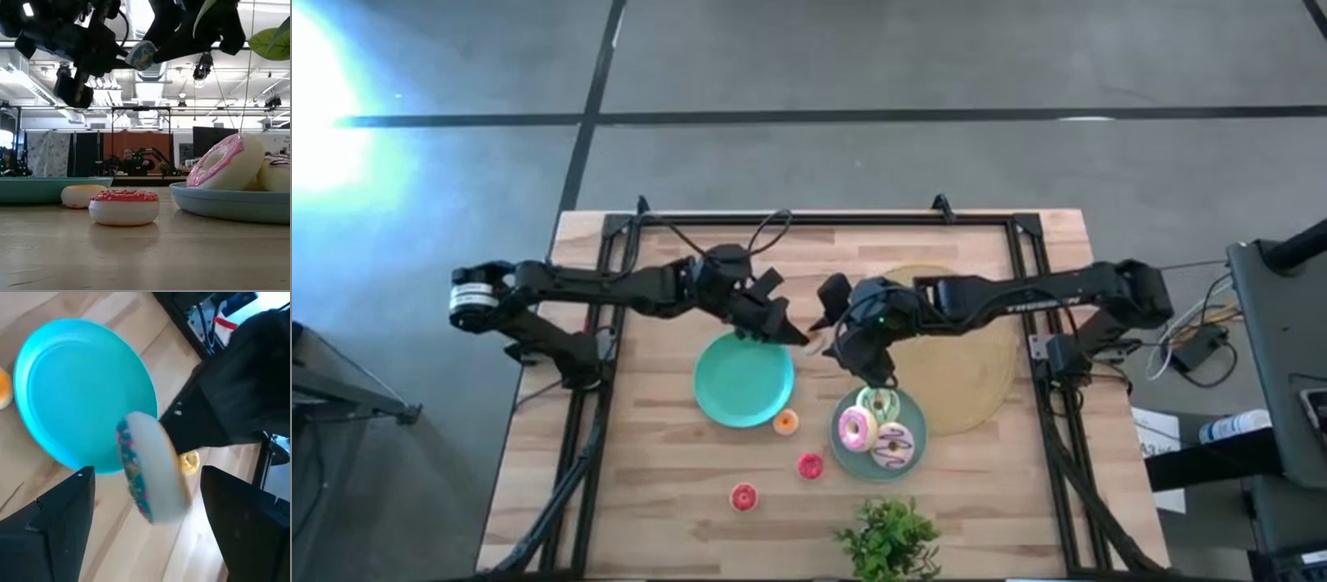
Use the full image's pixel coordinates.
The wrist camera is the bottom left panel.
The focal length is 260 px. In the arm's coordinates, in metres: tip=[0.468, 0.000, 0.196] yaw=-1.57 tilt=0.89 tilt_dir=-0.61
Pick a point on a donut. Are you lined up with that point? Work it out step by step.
Donut: pixel (150, 477)
Where the gripper would land if lowered straight down: (154, 482)
Gap right in the image ~ -0.012 m
Gap up in the image ~ -0.001 m
Image right, in the arm's axes = (cos(yaw), sin(yaw)) = (cos(-1.57), sin(-1.57)) = (0.001, -1.000)
Image up, in the arm's axes = (-sin(yaw), cos(yaw)) = (1.000, 0.001)
Move = gap right * image right + gap up * image up = -0.012 * (0.001, -1.000) + (-0.001) * (1.000, 0.001) = (-0.001, 0.012) m
New position = tip + move = (0.468, 0.000) + (-0.001, 0.012) = (0.467, 0.012) m
Length of the move = sqrt((-0.001)**2 + 0.012**2) = 0.012 m
Lined up (within 0.02 m)? 0.012 < 0.02, so yes
